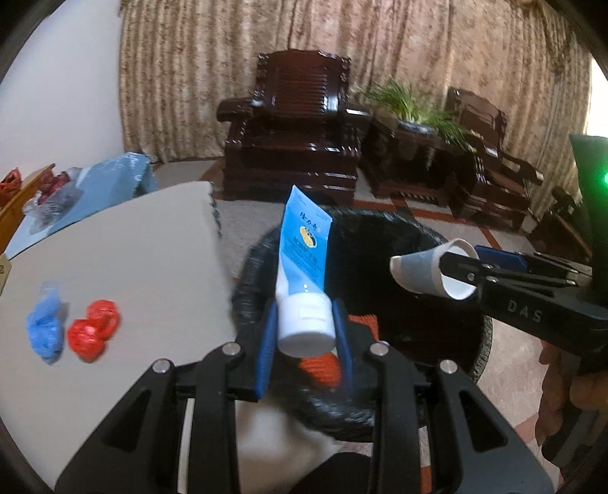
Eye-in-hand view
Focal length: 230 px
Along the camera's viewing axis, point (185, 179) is 1.668 meters out.
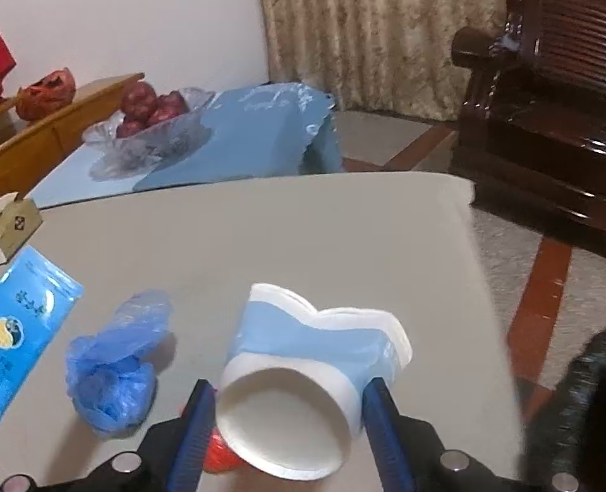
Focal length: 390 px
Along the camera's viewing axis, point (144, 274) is 0.423 meters out.
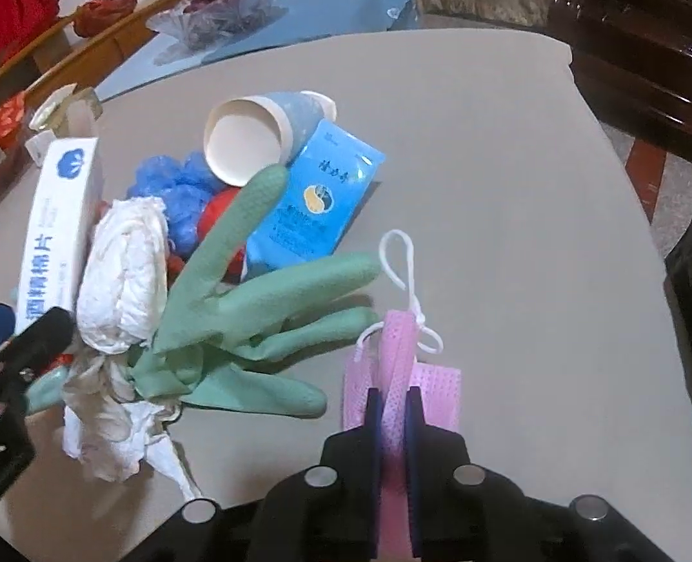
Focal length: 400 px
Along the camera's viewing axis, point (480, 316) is 0.190 meters out.
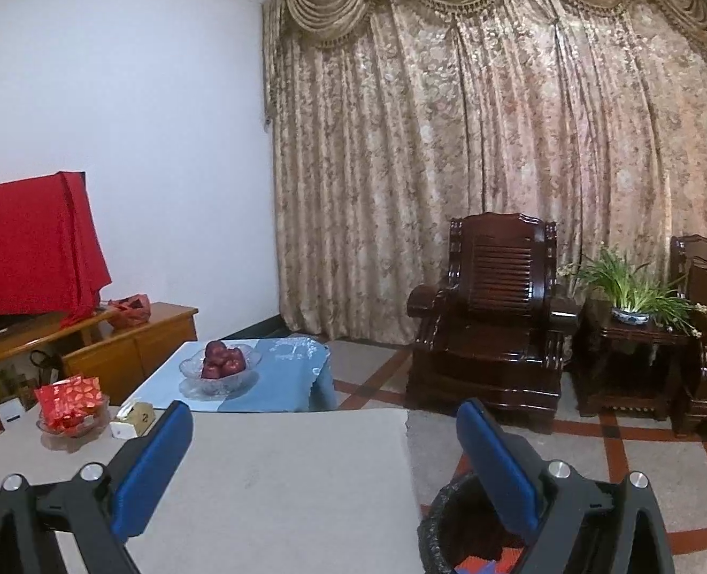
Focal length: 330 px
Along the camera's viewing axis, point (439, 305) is 1.632 meters out.
